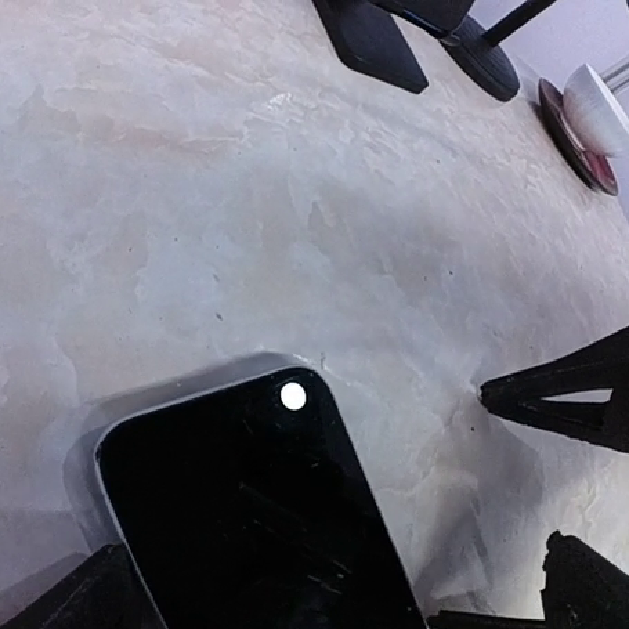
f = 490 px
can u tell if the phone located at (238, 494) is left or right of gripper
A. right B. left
B.
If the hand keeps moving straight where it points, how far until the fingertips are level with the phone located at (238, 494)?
26 millimeters.
